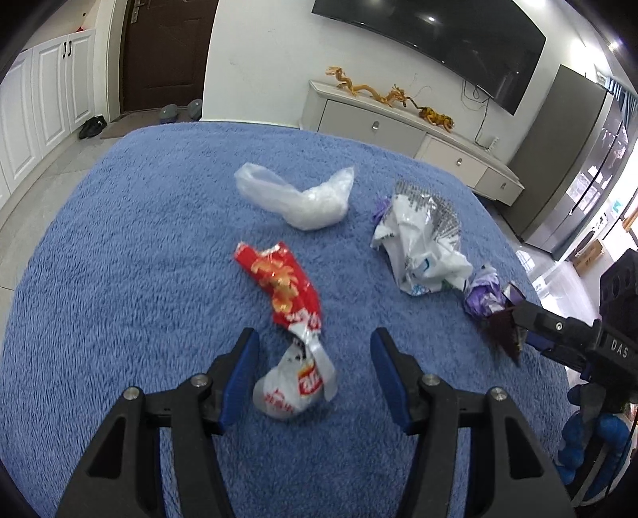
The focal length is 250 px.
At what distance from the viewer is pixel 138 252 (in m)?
0.138

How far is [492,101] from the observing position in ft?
3.612

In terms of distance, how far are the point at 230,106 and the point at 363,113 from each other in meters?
0.747

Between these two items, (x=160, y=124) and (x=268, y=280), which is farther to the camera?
(x=160, y=124)

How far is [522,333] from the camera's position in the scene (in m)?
0.130

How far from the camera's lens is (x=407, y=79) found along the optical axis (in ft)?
3.417

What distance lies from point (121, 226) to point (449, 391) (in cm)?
22.6

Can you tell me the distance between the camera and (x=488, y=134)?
4.365ft

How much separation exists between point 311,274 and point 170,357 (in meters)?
0.105

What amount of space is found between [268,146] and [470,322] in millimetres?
284

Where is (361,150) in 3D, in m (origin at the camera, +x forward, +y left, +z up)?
(0.329, -0.067, 0.176)

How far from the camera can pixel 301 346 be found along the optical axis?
109mm

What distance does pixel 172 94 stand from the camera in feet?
4.348

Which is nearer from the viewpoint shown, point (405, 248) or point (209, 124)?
point (405, 248)

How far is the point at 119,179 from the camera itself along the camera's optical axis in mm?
175

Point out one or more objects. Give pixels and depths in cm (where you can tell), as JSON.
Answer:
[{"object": "crumpled red-and-white snack wrapper", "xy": [288, 314], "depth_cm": 12.2}, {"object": "crushed purple wrapper", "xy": [484, 295], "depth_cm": 16.4}, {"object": "fuzzy blue blanket", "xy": [119, 247], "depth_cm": 13.5}, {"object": "crumpled white printed plastic bag", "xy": [422, 235], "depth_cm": 15.4}, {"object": "clear plastic bag", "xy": [302, 199]}]

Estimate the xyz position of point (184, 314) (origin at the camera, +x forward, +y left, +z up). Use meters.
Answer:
(0.124, 0.076, -0.026)

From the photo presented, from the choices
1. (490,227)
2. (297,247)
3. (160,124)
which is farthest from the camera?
(160,124)
